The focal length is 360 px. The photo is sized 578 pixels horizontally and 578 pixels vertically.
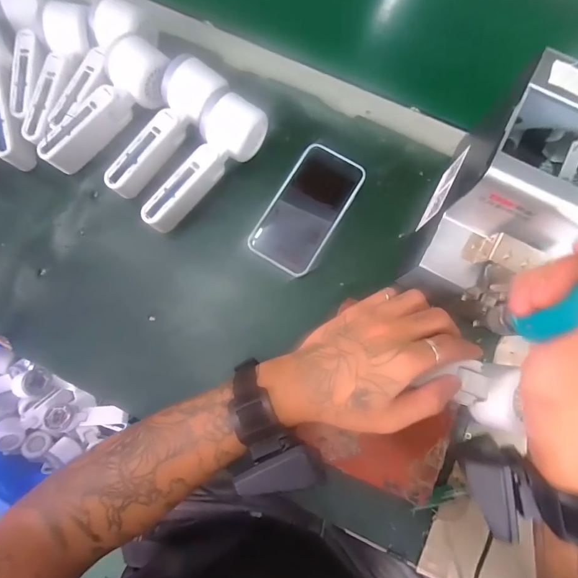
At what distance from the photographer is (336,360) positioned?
28.0cm

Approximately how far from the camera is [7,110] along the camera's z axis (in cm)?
36.1

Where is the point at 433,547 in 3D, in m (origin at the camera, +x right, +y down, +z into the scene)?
(0.135, 0.241, 0.337)

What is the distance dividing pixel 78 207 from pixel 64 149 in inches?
2.35

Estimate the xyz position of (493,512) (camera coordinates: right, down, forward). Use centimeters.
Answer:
(14.0, 15.2, 24.7)

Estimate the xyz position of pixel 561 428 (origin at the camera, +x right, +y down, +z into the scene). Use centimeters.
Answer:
(15.0, 7.6, 19.8)

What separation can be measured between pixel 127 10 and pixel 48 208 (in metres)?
0.229

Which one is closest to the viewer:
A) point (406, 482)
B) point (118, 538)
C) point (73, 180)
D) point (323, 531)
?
point (118, 538)

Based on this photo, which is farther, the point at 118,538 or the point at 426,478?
the point at 426,478

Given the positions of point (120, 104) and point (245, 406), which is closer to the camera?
point (245, 406)

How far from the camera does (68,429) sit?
726 mm

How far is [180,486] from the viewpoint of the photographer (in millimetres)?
284

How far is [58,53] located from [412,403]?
492 millimetres

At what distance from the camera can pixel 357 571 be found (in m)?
0.439

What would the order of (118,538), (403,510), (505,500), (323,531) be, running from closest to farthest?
(505,500), (118,538), (403,510), (323,531)

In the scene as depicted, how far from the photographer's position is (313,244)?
38.2 cm

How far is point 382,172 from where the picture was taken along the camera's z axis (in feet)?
1.314

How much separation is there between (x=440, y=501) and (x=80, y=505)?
306 mm

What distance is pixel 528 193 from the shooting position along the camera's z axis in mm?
252

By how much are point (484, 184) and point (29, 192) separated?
448mm

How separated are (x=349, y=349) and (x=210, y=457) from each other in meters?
0.138

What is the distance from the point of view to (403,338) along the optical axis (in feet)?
0.904

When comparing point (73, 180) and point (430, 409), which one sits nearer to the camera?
point (430, 409)
